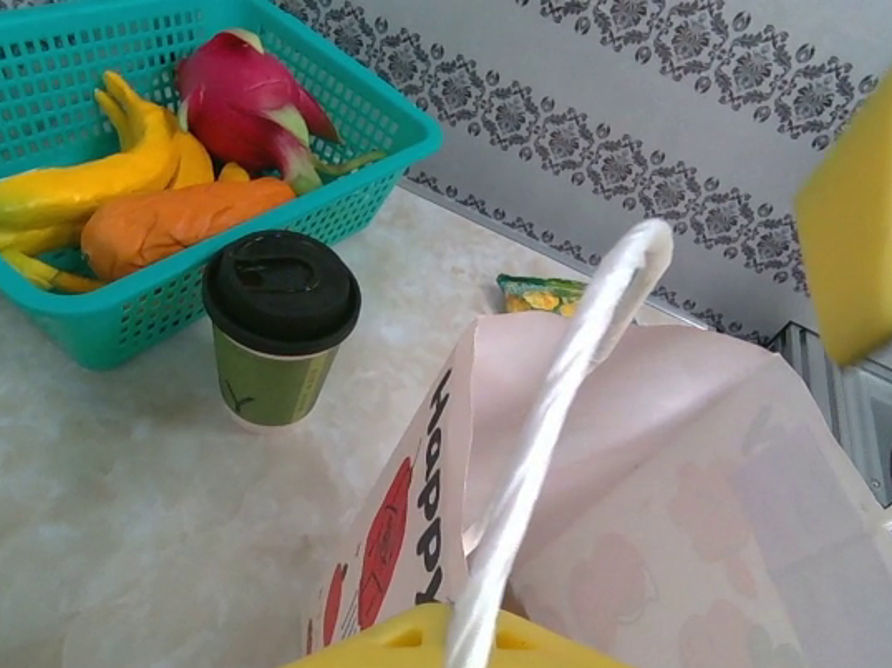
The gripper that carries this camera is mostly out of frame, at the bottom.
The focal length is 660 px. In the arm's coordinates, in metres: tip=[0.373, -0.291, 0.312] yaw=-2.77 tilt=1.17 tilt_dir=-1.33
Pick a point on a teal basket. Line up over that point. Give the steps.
Teal basket: at (101, 315)
Where the gripper would land: (460, 641)
Error right in the image ≈ -0.145 m
Error up in the image ≈ 0.235 m
Image right, in the arm's axes = (cos(yaw), sin(yaw)) = (cos(-2.77), sin(-2.77)) = (-0.932, -0.363)
Image up, in the arm's axes = (-sin(yaw), cos(yaw)) = (0.363, -0.932)
Move = error right * image right + error up * image up = -0.145 * (-0.932, -0.363) + 0.235 * (0.363, -0.932) = (0.220, -0.166) m
Target = tip + move = (0.373, -0.291) + (0.220, -0.166) = (0.593, -0.457) m
Distance to move = sqrt(0.220^2 + (-0.166)^2) = 0.276 m
Lined up before moving (within 0.02 m)? 0.276 >= 0.02, so no
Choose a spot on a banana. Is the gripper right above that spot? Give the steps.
Banana: at (85, 174)
Where the gripper would land: (460, 641)
Error right in the image ≈ -0.194 m
Error up in the image ≈ 0.350 m
Image right, in the arm's axes = (cos(yaw), sin(yaw)) = (cos(-2.77), sin(-2.77)) = (-0.932, -0.363)
Image up, in the arm's axes = (-sin(yaw), cos(yaw)) = (0.363, -0.932)
Move = error right * image right + error up * image up = -0.194 * (-0.932, -0.363) + 0.350 * (0.363, -0.932) = (0.308, -0.256) m
Target = tip + move = (0.373, -0.291) + (0.308, -0.256) = (0.681, -0.547) m
Distance to move = sqrt(0.308^2 + (-0.256)^2) = 0.400 m
Lined up (within 0.02 m)? 0.400 >= 0.02, so no
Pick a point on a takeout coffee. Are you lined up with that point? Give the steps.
Takeout coffee: at (276, 357)
Where the gripper would land: (460, 641)
Error right in the image ≈ -0.047 m
Error up in the image ≈ 0.215 m
Image right, in the arm's axes = (cos(yaw), sin(yaw)) = (cos(-2.77), sin(-2.77)) = (-0.932, -0.363)
Image up, in the arm's axes = (-sin(yaw), cos(yaw)) = (0.363, -0.932)
Move = error right * image right + error up * image up = -0.047 * (-0.932, -0.363) + 0.215 * (0.363, -0.932) = (0.122, -0.183) m
Target = tip + move = (0.373, -0.291) + (0.122, -0.183) = (0.495, -0.474) m
Distance to move = sqrt(0.122^2 + (-0.183)^2) = 0.220 m
Lined up (within 0.02 m)? 0.220 >= 0.02, so no
